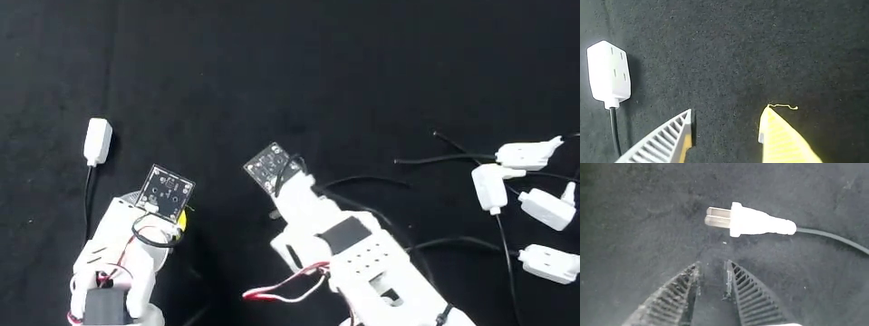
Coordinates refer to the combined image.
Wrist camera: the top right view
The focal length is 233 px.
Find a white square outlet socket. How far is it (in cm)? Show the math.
Pixel: (609, 72)
Edge pixels: (603, 41), (614, 107)
Apparent size = √((614 - 603)² + (107 - 41)²) = 67 px
Physical size ≈ 5.8 cm
Distance from the camera = focal length × physical size / apparent size = 233 × 5.8 / 67 = 20.2 cm
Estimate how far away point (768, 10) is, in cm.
18.5
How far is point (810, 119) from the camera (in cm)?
14.9
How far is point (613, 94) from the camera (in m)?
0.193
